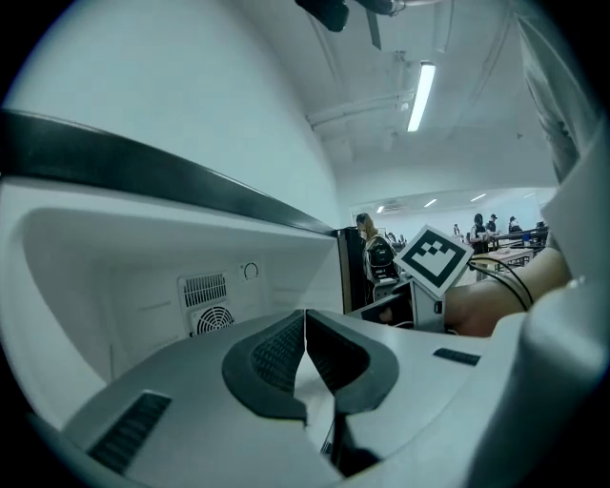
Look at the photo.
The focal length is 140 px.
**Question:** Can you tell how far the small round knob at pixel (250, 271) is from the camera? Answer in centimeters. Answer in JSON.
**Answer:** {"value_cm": 33.7}

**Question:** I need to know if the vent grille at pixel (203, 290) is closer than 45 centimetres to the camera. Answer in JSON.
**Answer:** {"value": true}

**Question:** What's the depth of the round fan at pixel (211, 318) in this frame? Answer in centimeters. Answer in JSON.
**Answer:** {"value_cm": 21.9}

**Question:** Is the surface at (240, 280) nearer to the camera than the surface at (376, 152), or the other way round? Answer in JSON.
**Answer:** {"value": "surface at (240, 280)"}

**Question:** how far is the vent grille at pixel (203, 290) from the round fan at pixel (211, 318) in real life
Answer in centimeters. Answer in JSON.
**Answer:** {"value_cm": 5.5}

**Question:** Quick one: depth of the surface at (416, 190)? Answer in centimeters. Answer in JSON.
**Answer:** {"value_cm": 237.5}

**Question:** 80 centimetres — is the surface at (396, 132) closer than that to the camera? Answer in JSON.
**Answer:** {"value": false}

